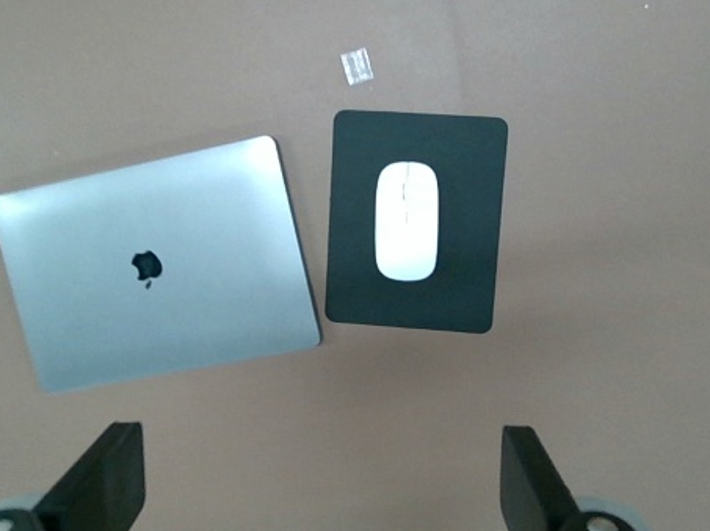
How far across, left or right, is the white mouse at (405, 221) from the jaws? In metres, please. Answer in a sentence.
The lateral move that lines the hand up with the white mouse at (405, 221) is 0.050 metres right.
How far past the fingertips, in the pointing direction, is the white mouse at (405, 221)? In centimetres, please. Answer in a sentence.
In the gripper's forward direction, the gap from the tips to the white mouse at (405, 221) measures 42.1 centimetres.
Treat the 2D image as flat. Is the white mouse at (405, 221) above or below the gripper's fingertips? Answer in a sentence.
The white mouse at (405, 221) appears above the gripper's fingertips in the 2D image.
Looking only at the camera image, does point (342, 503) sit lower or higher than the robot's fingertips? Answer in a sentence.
In the camera image, point (342, 503) appears lower than the robot's fingertips.
